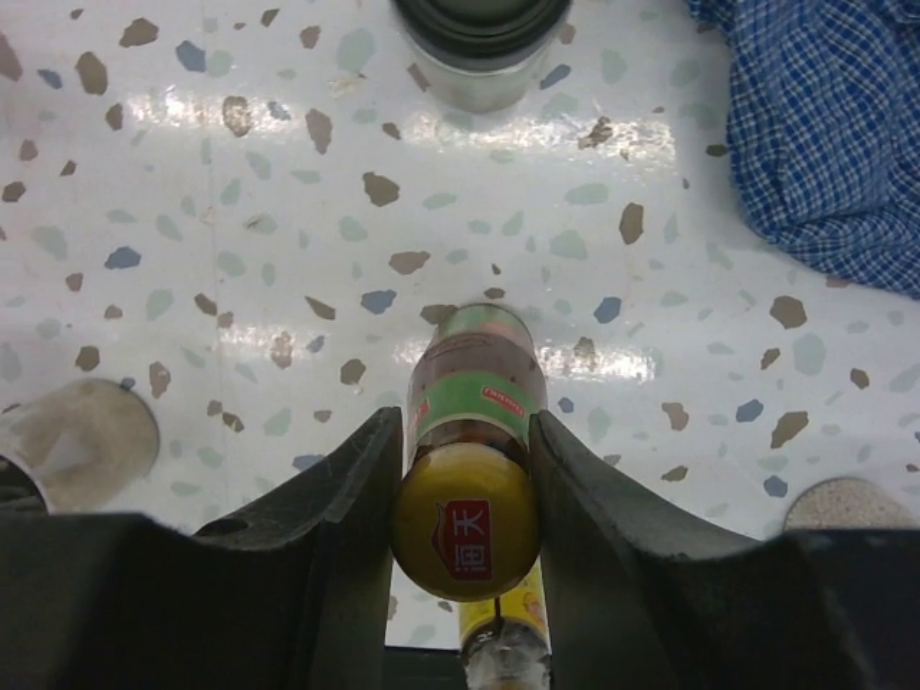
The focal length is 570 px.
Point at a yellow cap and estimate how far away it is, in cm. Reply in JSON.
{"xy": [465, 511], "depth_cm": 11.2}
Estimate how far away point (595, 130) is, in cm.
27.7
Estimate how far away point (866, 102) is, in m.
0.241
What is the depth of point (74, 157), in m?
0.281
